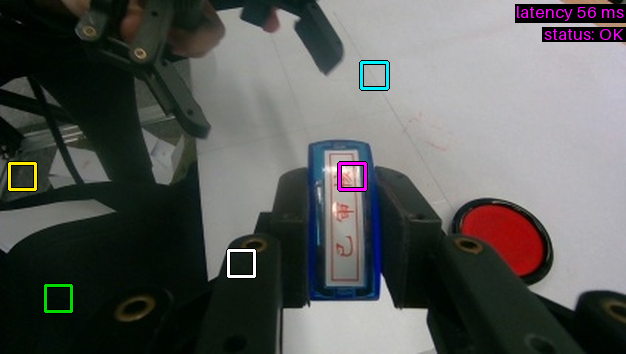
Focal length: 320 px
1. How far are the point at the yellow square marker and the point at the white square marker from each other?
157.2 centimeters
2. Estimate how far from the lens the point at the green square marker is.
21.9 centimeters
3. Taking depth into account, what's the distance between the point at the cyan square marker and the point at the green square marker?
34.3 centimeters
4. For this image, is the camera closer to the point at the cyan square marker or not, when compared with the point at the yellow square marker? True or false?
true
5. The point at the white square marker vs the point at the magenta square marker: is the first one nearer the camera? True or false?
true
